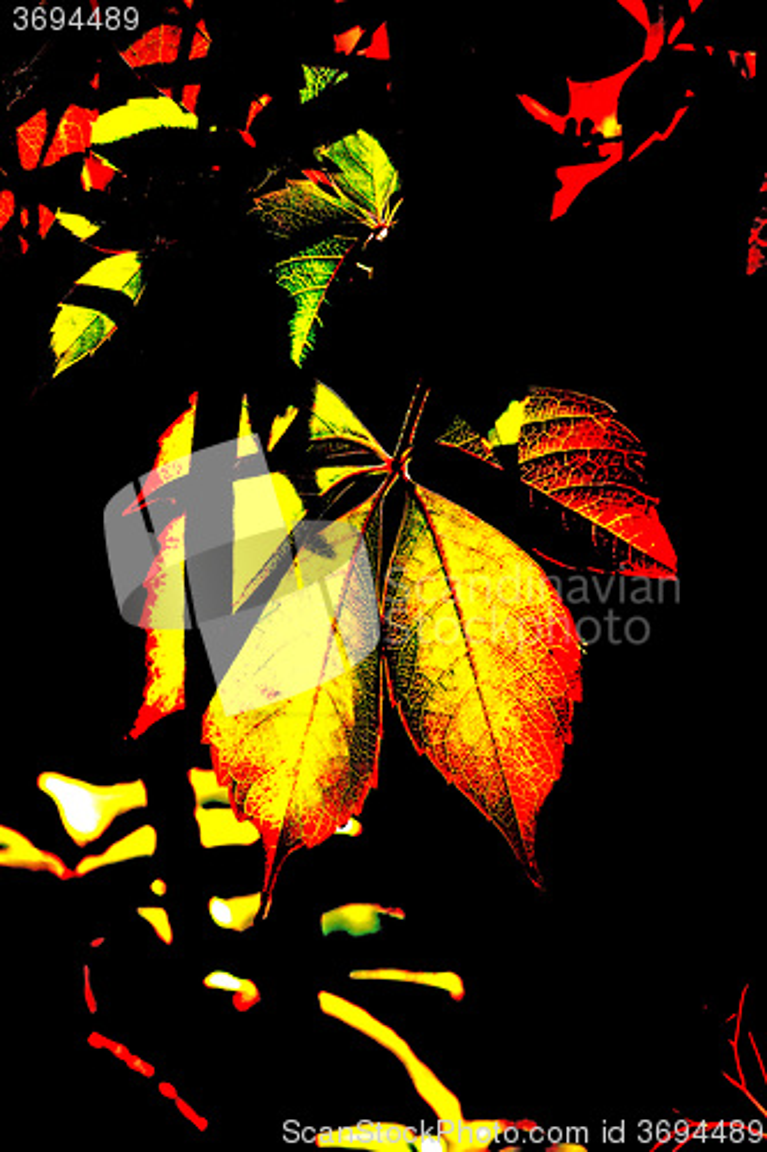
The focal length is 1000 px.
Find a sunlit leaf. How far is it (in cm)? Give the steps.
Position in the image: (305, 726)
Endpoints: (268, 892), (369, 501)
Span in pixels = √((369 − 268)² + (892 − 501)²) = 404 px
True span ≈ 9.3 cm
Depth = focal length × true span / span in pixels = 1000 × 9.3 / 404 = 23.0 cm
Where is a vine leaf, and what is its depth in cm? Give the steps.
Position in the image: (482, 664)
Endpoints: (427, 489), (537, 881)
Span in pixels = √((537 − 427)² + (881 − 489)²) = 407 px
True span ≈ 9.2 cm
Depth = focal length × true span / span in pixels = 1000 × 9.2 / 407 = 22.6 cm
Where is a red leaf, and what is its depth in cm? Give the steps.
Position in the image: (595, 475)
Endpoints: (533, 392), (671, 577)
Span in pixels = √((671 − 533)² + (577 − 392)²) = 231 px
True span ≈ 5.3 cm
Depth = focal length × true span / span in pixels = 1000 × 5.3 / 231 = 22.9 cm
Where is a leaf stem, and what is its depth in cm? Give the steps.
Position in the image: (411, 422)
Endpoints: (395, 468), (422, 381)
Span in pixels = √((422 − 395)² + (468 − 381)²) = 91 px
True span ≈ 2.2 cm
Depth = focal length × true span / span in pixels = 1000 × 2.2 / 91 = 24.2 cm
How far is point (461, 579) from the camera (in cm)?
23.0
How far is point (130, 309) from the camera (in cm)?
22.9
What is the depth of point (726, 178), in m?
0.227
